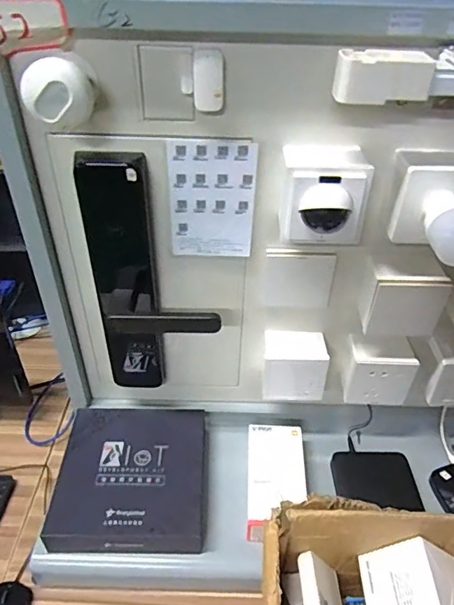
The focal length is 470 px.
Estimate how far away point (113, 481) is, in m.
0.646
